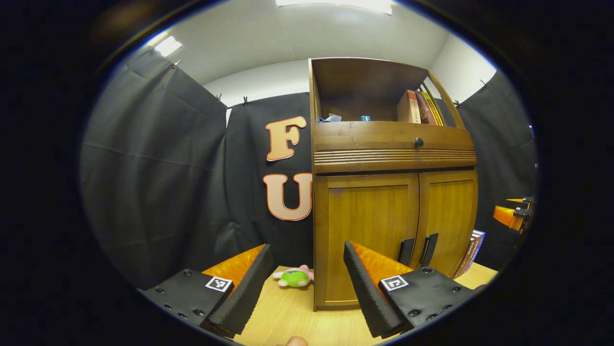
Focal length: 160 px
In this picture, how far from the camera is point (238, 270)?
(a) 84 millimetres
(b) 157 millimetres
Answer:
a
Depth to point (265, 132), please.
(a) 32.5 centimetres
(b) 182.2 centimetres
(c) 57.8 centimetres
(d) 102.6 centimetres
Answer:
d
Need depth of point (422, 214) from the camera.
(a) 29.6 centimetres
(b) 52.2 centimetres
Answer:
a
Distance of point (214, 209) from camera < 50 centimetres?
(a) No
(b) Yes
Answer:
a
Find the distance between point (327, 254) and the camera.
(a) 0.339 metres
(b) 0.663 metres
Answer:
a
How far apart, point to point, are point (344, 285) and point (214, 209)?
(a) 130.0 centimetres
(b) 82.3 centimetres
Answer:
b
